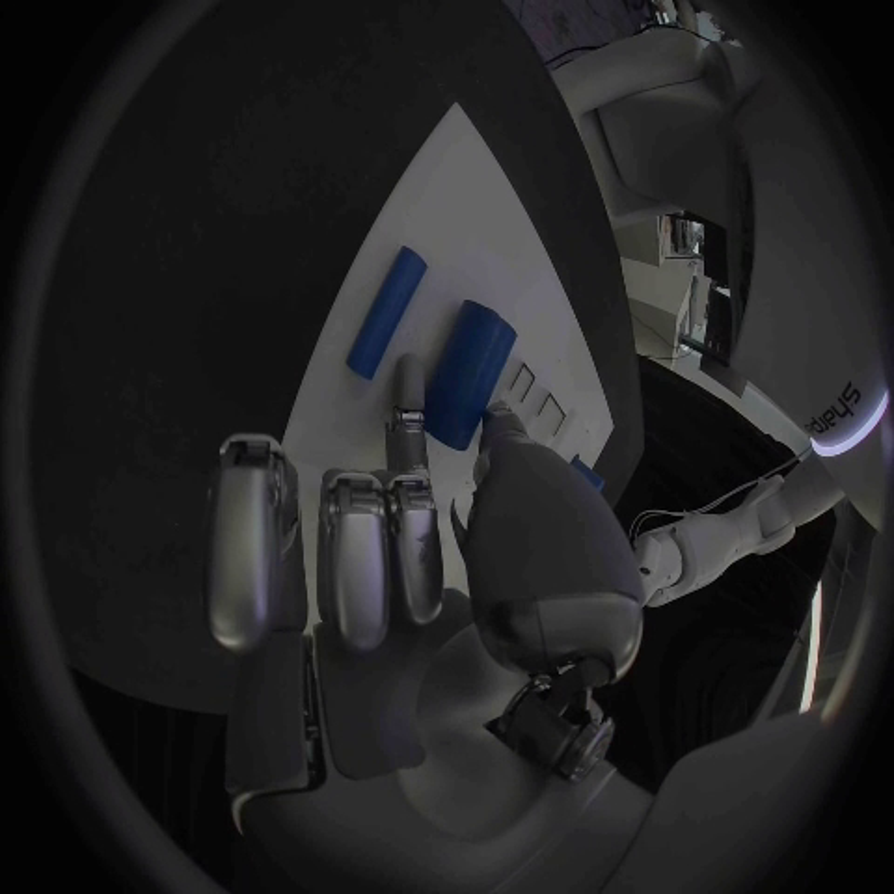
What does the thick blue cylinder measure across?
3.2 centimeters
What is the direct line distance between the thick blue cylinder and the slim blue peg?
4.6 centimeters
